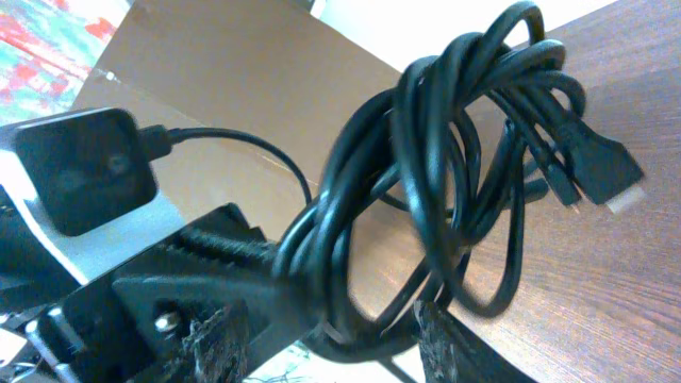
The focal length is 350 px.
closest between the point at column 614, row 325 and the point at column 358, row 201 - The point at column 358, row 201
lens-to-point at column 296, row 332 distance - 11 cm
farther one between the point at column 379, row 105 and the point at column 147, row 184 - The point at column 147, row 184
the point at column 144, row 259 camera depth - 14 cm
the point at column 511, row 314 camera depth - 41 cm
